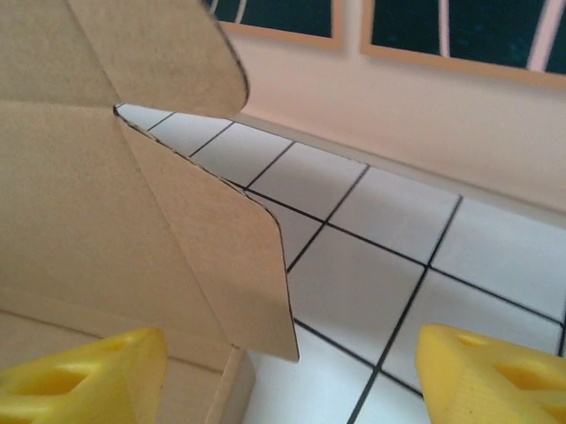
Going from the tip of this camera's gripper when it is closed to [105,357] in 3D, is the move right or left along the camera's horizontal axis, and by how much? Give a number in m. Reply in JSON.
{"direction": "left", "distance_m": 0.039}

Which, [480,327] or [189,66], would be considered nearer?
[189,66]

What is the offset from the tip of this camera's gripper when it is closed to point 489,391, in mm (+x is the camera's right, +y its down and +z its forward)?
(35, -3, -32)

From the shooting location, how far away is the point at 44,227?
0.154m

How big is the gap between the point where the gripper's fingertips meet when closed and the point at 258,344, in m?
0.100

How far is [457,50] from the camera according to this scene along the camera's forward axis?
0.989 feet

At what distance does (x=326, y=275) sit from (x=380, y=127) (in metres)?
0.192

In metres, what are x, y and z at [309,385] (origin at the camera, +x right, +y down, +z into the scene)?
(0.018, 0.117, 0.240)

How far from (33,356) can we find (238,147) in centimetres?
29.3

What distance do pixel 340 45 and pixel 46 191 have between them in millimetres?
323

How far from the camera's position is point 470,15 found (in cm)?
28.0

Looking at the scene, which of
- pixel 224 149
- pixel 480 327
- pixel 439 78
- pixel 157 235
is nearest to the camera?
pixel 157 235

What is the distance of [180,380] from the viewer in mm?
249

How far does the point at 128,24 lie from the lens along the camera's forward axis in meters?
0.072

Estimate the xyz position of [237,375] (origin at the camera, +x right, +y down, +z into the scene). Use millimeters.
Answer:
(-27, 96, 208)

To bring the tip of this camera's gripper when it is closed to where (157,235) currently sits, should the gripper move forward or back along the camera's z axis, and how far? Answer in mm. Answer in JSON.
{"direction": "forward", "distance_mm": 38}

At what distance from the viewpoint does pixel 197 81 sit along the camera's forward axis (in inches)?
3.04

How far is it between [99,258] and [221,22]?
0.375 meters

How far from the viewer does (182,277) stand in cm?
15.3

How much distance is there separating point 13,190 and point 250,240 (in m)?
0.099

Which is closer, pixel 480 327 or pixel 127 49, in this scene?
pixel 127 49

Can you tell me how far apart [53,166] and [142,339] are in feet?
0.238

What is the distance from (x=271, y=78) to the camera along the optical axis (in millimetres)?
443

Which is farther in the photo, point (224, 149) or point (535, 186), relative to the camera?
point (224, 149)

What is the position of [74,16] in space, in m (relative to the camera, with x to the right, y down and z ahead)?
(-0.045, -0.043, 0.075)

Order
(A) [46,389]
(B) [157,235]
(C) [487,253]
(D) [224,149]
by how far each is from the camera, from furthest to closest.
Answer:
(D) [224,149] → (C) [487,253] → (B) [157,235] → (A) [46,389]

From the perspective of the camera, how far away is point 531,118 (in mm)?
301
